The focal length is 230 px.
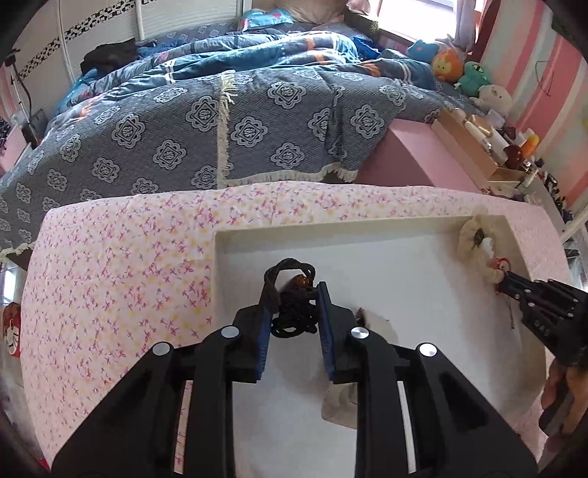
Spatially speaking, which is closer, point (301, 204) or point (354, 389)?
point (354, 389)

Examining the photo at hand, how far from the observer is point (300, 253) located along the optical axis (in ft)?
0.574

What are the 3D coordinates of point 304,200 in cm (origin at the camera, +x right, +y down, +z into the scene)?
(1.0, -3.1, 20.6)

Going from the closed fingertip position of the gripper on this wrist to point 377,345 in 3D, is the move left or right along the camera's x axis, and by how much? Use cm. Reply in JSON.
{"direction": "right", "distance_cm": 2.9}

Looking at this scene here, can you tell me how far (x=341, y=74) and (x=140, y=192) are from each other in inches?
23.74

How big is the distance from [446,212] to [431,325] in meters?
0.139

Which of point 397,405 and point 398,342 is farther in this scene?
point 398,342

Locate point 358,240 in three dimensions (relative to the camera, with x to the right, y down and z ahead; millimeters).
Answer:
(53, 5, 181)

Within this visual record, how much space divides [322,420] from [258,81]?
21.61 inches

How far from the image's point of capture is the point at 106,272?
0.485 feet

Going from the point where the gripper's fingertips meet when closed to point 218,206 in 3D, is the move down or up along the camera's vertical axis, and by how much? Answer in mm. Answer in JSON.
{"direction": "up", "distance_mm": 60}

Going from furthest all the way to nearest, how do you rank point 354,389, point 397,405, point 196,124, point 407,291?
1. point 196,124
2. point 407,291
3. point 354,389
4. point 397,405

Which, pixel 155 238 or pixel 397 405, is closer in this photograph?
pixel 397 405

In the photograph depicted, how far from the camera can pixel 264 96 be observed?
398 mm

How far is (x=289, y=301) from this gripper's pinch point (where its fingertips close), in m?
0.016

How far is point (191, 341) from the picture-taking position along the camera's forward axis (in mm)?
135

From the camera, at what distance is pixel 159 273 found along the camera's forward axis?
0.156 metres

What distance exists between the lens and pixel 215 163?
19.49 inches

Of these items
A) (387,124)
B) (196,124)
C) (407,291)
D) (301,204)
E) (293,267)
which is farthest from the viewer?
(387,124)

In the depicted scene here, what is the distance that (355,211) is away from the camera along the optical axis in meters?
0.206

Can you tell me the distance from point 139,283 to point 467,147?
67.1 centimetres

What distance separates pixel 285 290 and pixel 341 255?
0.069 meters

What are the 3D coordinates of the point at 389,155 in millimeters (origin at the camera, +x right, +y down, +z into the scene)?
(231, -191, 492)

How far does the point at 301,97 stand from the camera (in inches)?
16.53

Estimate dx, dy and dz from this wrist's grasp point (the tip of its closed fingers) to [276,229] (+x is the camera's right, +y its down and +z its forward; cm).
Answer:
(-1.2, -3.8, 2.2)

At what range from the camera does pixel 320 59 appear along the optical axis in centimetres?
79.0

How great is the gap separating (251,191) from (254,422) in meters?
0.190
